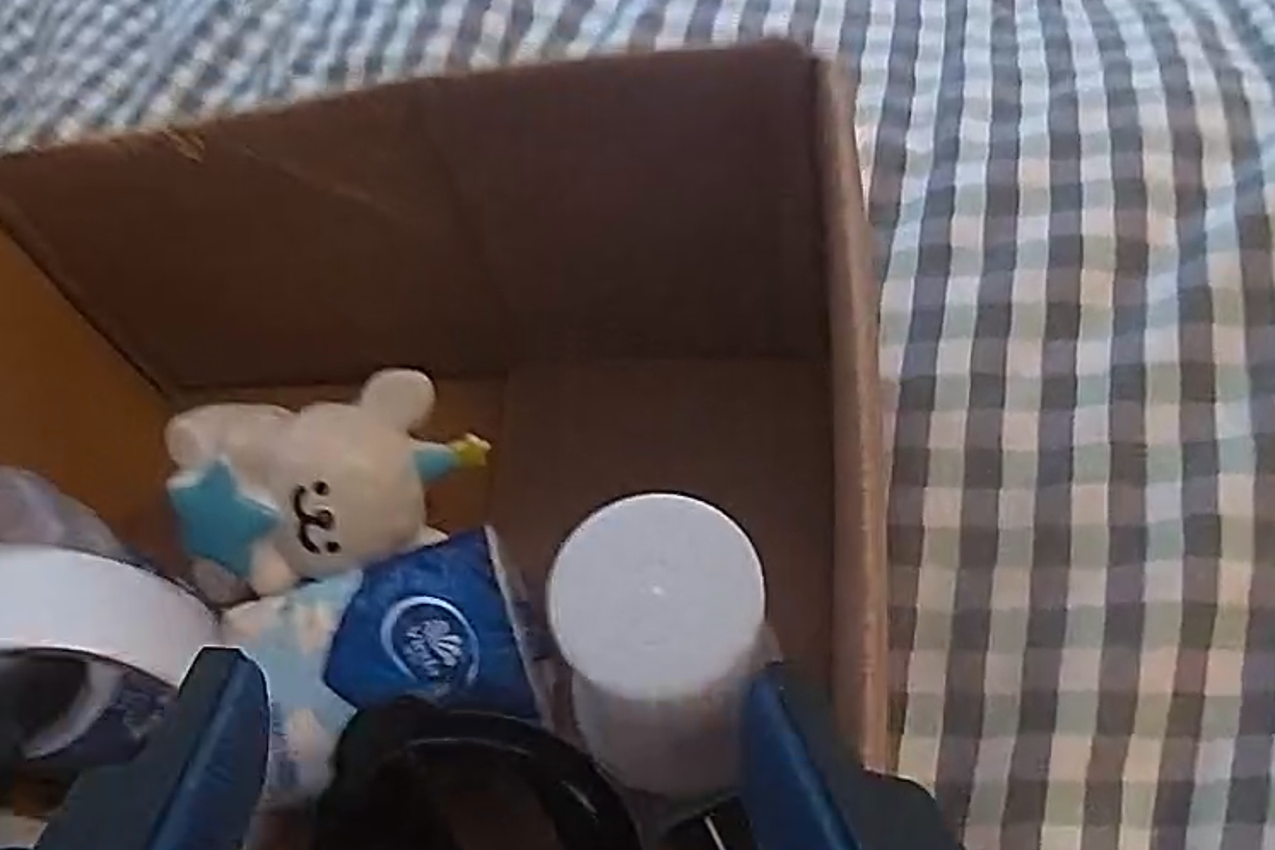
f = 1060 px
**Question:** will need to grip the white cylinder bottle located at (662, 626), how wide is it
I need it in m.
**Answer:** around 0.030 meters

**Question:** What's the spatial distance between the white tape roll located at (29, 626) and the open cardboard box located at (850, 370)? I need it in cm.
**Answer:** around 15.1 centimeters

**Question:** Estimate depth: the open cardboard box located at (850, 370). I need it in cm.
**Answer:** around 15.6 centimeters

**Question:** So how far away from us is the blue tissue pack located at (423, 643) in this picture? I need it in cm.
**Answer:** around 23.3 centimeters

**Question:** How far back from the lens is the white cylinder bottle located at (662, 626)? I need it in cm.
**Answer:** around 14.8 centimeters

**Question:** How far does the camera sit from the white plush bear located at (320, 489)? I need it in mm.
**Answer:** around 246 millimeters

